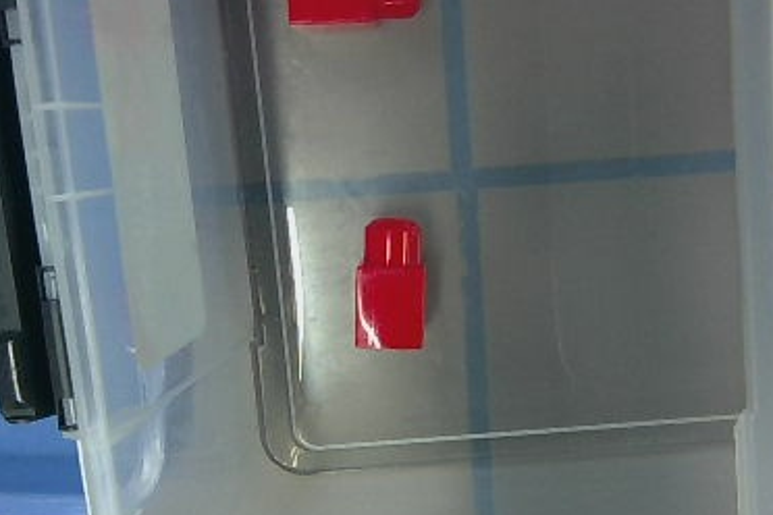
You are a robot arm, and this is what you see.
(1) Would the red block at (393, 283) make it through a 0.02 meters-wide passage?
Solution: No.
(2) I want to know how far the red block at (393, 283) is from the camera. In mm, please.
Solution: 431 millimeters.
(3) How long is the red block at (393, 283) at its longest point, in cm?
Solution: 6.0 centimeters.
